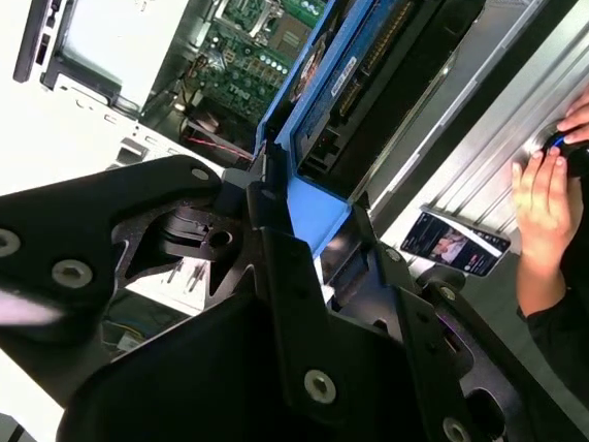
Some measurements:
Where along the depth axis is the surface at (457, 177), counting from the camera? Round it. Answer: about 58 cm
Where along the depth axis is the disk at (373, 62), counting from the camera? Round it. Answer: about 13 cm
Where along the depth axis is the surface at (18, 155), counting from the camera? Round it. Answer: about 55 cm
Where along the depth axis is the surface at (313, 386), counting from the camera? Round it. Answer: about 7 cm
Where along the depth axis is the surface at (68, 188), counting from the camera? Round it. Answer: about 8 cm
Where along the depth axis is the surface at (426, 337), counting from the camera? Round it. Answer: about 9 cm
